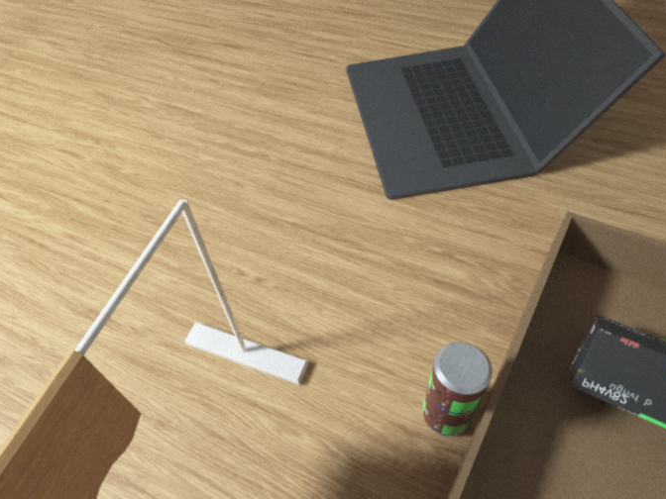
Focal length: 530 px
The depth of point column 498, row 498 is 0.56 metres.
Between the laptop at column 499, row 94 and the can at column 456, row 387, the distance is 0.59 metres.
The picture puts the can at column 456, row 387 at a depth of 0.49 metres.
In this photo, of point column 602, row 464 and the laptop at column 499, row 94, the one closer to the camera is point column 602, row 464.
